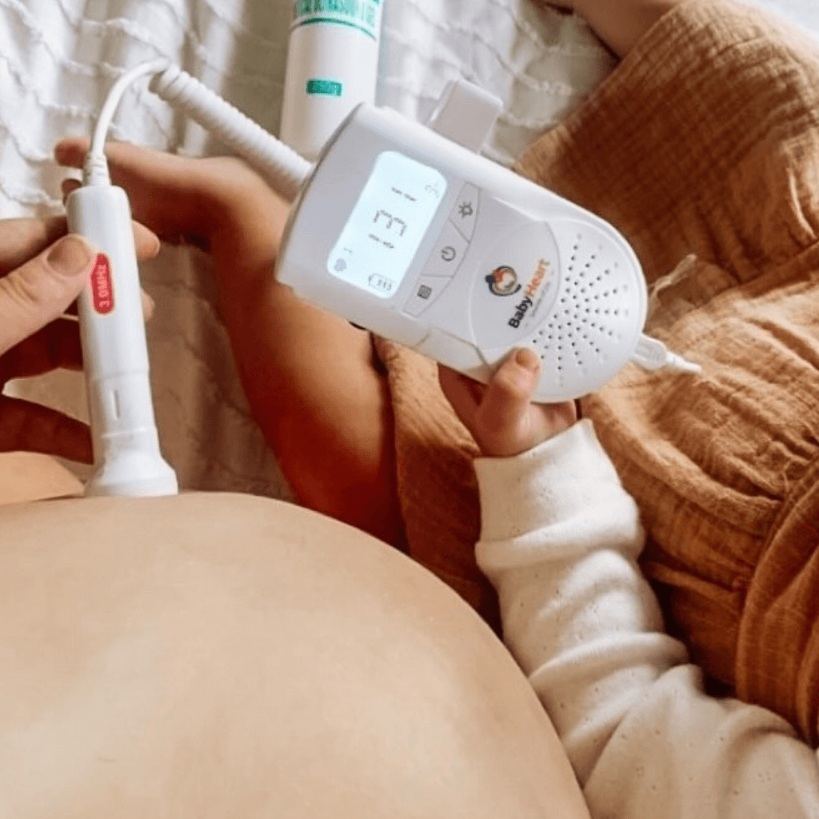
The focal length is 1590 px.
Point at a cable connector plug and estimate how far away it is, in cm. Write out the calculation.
Pixel: (661, 357)
Endpoints: (637, 349), (701, 371)
Size in pixels = √((701 − 637)² + (371 − 349)²) = 68 px
Actual size ≈ 2.5 cm
Distance = focal length × actual size ÷ size in pixels = 1590 × 2.5 ÷ 68 = 58.5 cm
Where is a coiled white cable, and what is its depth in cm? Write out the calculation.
Pixel: (234, 129)
Endpoints: (157, 73), (303, 181)
Size in pixels = √((303 − 157)² + (181 − 73)²) = 182 px
Actual size ≈ 7.0 cm
Distance = focal length × actual size ÷ size in pixels = 1590 × 7.0 ÷ 182 = 61.2 cm
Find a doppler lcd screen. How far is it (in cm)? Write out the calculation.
Pixel: (387, 225)
Endpoints: (356, 286), (418, 162)
Size in pixels = √((418 − 356)² + (286 − 162)²) = 139 px
Actual size ≈ 4.8 cm
Distance = focal length × actual size ÷ size in pixels = 1590 × 4.8 ÷ 139 = 54.9 cm
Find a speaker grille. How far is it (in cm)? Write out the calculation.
Pixel: (589, 313)
Endpoints: (572, 393), (601, 233)
Size in pixels = √((601 − 572)² + (393 − 233)²) = 163 px
Actual size ≈ 5.8 cm
Distance = focal length × actual size ÷ size in pixels = 1590 × 5.8 ÷ 163 = 56.6 cm
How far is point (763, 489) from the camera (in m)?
0.555
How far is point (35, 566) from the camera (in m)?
0.477
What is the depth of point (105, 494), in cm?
52.0
